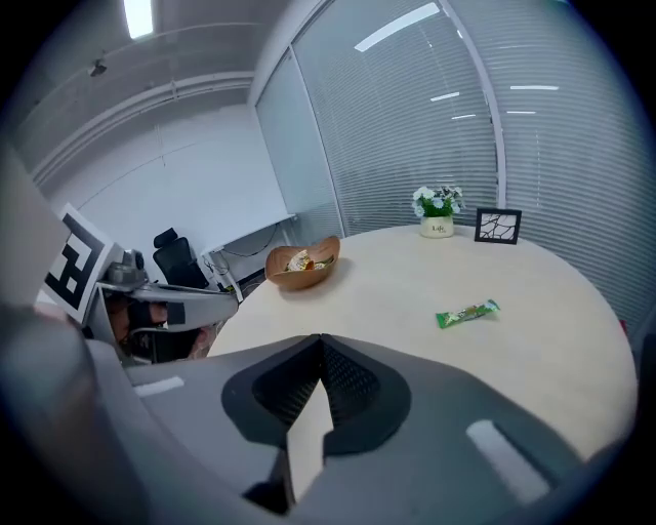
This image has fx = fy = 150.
Question: Find the depth of the bowl at x=301, y=264. Answer in m.
Answer: It's roughly 0.39 m from the lens.

Question: Find the depth of the spot at x=252, y=184. Answer in m.
Answer: The spot at x=252, y=184 sits about 1.82 m away.

Question: How far would I have to move to get from the spot at x=252, y=184 to the bowl at x=301, y=264 in a straight line? Answer in m.
Answer: The distance is about 1.97 m.

Question: Work out how far the spot at x=203, y=276 is from the camera's viewpoint. Answer in m.
Answer: Close to 1.64 m.

Question: what's the real distance the spot at x=439, y=352 to the spot at x=203, y=276
Answer in m.
Answer: Just about 2.24 m.

Question: Guess how far the spot at x=220, y=174 is from the lens. Answer in m.
Answer: The depth is 1.61 m.

Question: what depth is the spot at x=437, y=219 at
Answer in m.
Answer: It's about 0.47 m away.

Question: Where along the depth axis is the spot at x=181, y=252, counting from the camera? Answer in m.
Answer: It's roughly 1.51 m from the lens.

